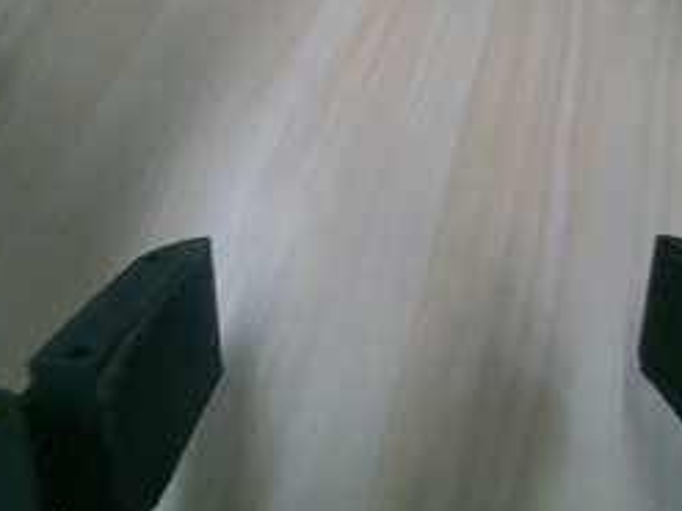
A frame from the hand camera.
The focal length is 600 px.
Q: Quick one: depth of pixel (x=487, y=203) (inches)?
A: 5.4
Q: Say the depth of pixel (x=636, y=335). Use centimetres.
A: 12.7
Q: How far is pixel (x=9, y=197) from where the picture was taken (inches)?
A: 5.2
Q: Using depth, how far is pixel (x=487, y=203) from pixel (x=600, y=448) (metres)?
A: 0.057
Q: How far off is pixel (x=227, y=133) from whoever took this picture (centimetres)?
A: 14.2
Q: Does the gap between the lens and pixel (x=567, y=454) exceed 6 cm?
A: yep
